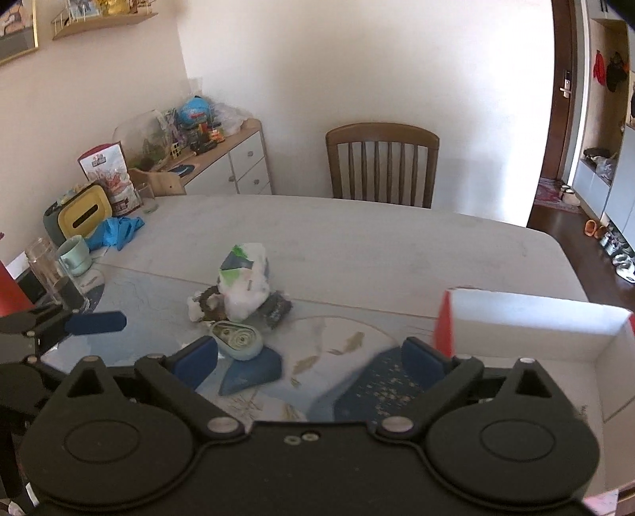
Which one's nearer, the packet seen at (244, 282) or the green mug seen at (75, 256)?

The packet.

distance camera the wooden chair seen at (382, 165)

Approximately 1.159 m.

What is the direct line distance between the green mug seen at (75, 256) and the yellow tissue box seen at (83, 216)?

Approximately 0.168 m.

